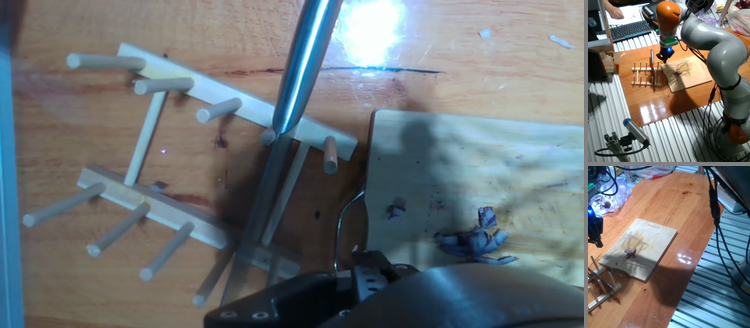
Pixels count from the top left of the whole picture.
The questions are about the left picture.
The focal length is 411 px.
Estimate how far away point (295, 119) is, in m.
0.266
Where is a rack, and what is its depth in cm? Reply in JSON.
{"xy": [173, 210], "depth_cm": 36.6}
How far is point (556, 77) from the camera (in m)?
0.341
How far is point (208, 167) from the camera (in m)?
0.375
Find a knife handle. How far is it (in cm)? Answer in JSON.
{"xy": [307, 54], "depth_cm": 24.9}
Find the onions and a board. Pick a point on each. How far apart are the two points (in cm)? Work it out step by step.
Onions: at (474, 240), depth: about 34.3 cm
Board: at (494, 173), depth: about 34.1 cm
Gap across the image: about 5.8 cm
Depth gap = 34.3 - 34.1 = 0.2 cm
Distance = sqrt(gap across the image^2 + depth gap^2) = sqrt(5.8^2 + 0.2^2) = 5.8 cm
